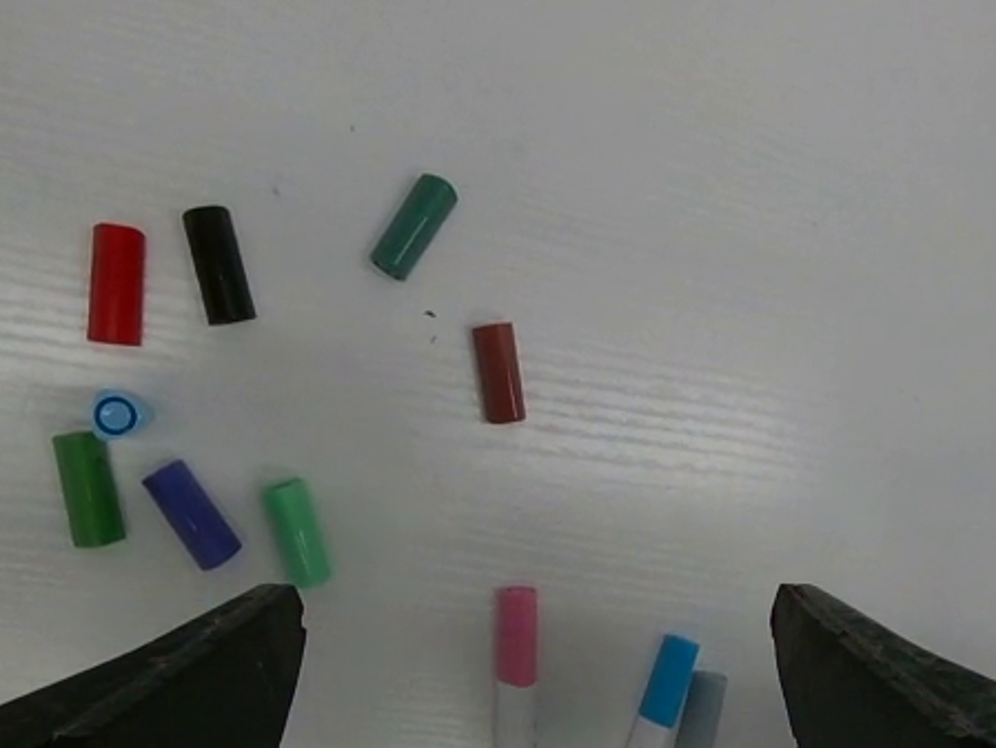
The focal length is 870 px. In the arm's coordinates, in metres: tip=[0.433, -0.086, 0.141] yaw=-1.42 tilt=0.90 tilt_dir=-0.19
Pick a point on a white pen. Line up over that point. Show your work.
White pen: pixel (675, 664)
Where the gripper would land: (395, 536)
Offset right in the picture ≈ 0.095 m
Offset up in the picture ≈ -0.049 m
Picture right, in the arm's axes = (cos(yaw), sin(yaw)) = (cos(-1.42), sin(-1.42)) = (0.150, -0.989)
Picture up, in the arm's axes = (-sin(yaw), cos(yaw)) = (0.989, 0.150)
Move = offset right × picture right + offset up × picture up = 0.095 × (0.150, -0.989) + (-0.049) × (0.989, 0.150) = (-0.034, -0.101) m
Target = tip + move = (0.433, -0.086) + (-0.034, -0.101) = (0.399, -0.187) m
Distance to move = √((-0.034)² + (-0.101)²) = 0.107 m
Lined up to begin with (within 0.02 m)? 0.107 ≥ 0.02, so no
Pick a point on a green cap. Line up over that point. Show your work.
Green cap: pixel (83, 460)
Where the gripper would land: (395, 536)
Offset right in the picture ≈ -0.083 m
Offset up in the picture ≈ 0.025 m
Picture right, in the arm's axes = (cos(yaw), sin(yaw)) = (cos(-1.42), sin(-1.42)) = (0.150, -0.989)
Picture up, in the arm's axes = (-sin(yaw), cos(yaw)) = (0.989, 0.150)
Move = offset right × picture right + offset up × picture up = -0.083 × (0.150, -0.989) + 0.025 × (0.989, 0.150) = (0.012, 0.086) m
Target = tip + move = (0.433, -0.086) + (0.012, 0.086) = (0.445, 0.000) m
Distance to move = √(0.012² + 0.086²) = 0.087 m
Lined up to begin with (within 0.02 m)? 0.087 ≥ 0.02, so no
